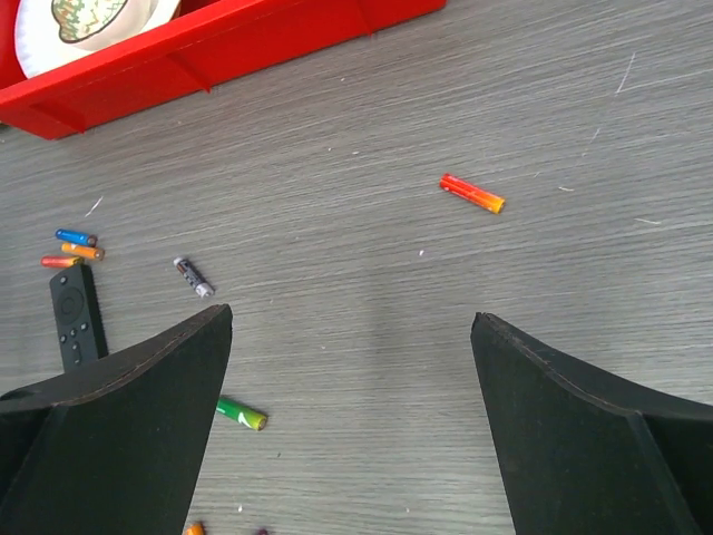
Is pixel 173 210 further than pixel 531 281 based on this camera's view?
Yes

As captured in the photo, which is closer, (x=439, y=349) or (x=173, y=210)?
(x=439, y=349)

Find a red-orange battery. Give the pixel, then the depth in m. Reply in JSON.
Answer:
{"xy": [471, 192], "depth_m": 0.273}

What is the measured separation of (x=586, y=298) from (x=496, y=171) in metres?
0.095

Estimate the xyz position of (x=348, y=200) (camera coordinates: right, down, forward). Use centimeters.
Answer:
(-0.7, -4.8, 31.1)

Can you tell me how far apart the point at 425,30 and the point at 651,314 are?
0.794ft

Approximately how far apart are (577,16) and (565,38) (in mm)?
17

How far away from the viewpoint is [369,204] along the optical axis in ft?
1.000

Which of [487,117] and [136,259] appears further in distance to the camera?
[136,259]

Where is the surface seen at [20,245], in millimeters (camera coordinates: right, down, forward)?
(-329, -21, 420)

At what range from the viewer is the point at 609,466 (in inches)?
2.71

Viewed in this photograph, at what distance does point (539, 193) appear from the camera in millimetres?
268

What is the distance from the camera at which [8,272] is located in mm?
418

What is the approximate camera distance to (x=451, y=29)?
310mm

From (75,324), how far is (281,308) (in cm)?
18.7

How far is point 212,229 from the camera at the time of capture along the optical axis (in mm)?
346

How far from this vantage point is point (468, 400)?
25.8 centimetres

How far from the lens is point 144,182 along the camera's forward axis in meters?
0.381
